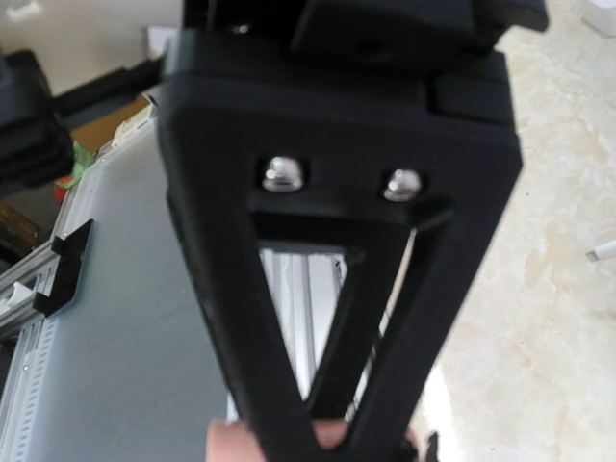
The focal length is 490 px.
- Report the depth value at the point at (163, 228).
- 61.4 centimeters
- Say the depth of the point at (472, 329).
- 31.1 centimeters
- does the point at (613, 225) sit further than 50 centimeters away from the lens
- No
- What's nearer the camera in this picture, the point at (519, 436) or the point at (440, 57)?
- The point at (440, 57)
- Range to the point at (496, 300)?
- 31.1 centimeters
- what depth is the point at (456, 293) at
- 8.1 centimeters
